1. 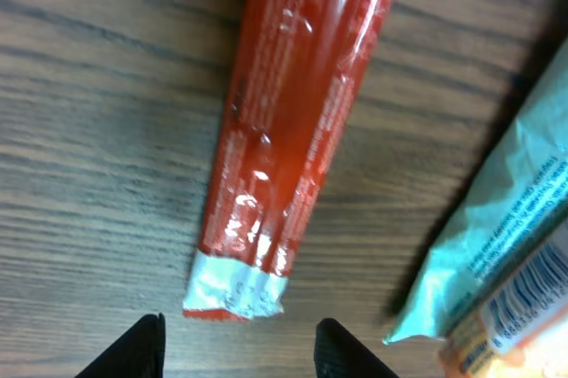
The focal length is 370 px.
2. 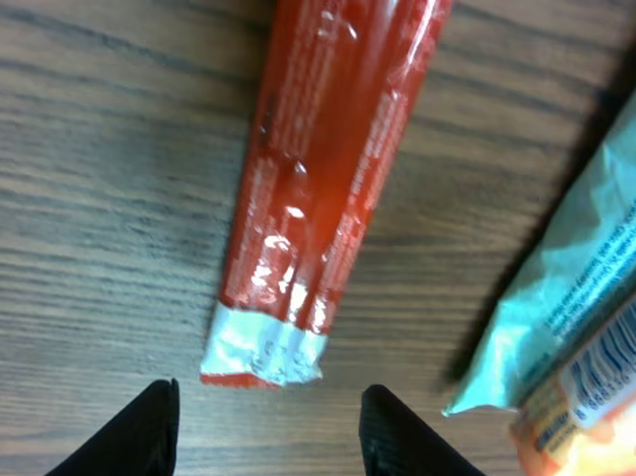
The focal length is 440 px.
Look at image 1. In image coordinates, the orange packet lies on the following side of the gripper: right.
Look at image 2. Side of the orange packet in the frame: right.
